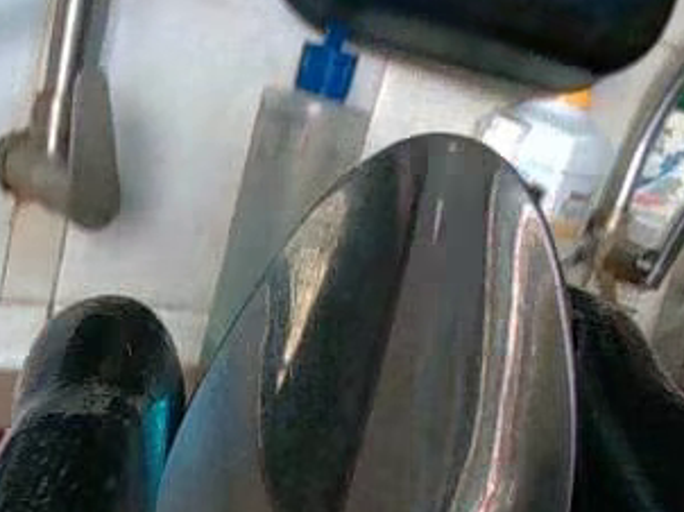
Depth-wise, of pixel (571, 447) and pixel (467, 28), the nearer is pixel (571, 447).
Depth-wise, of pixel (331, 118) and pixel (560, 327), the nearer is pixel (560, 327).
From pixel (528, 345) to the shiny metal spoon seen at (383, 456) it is 16 millimeters.
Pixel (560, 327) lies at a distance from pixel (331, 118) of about 422 millimeters.
